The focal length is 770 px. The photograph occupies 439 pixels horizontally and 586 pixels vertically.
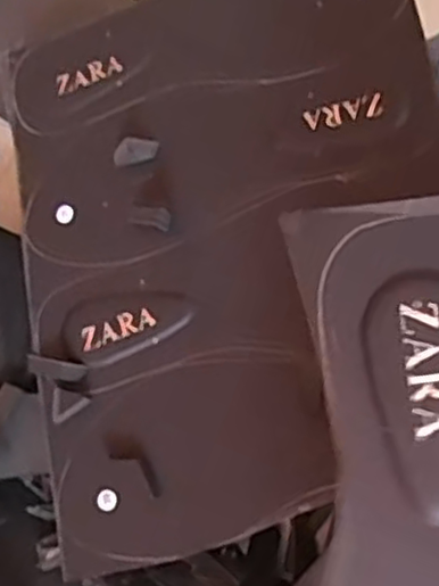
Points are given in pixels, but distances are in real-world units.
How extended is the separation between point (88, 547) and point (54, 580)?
1.17 inches

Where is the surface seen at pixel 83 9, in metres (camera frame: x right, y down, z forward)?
(-0.101, -0.212, 0.595)

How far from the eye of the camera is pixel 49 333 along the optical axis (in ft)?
1.497

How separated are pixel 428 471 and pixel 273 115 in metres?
0.265

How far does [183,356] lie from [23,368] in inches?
4.13

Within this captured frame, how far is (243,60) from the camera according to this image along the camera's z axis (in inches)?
18.42

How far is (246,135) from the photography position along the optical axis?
45.7 centimetres

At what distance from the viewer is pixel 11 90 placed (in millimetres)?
518

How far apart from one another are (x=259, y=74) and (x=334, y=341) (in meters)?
0.250

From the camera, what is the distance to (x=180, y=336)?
0.437 meters

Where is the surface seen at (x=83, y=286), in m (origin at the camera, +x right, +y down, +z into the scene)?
(-0.079, -0.003, 0.460)

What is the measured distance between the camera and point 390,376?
255mm

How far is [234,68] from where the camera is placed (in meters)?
0.468

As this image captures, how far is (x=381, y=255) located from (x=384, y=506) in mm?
85

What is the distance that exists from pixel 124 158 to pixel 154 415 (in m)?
0.156

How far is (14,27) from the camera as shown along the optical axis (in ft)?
1.940

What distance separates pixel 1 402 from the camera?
17.81 inches

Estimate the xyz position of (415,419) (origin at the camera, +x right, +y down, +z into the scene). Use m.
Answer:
(0.066, 0.042, 0.251)
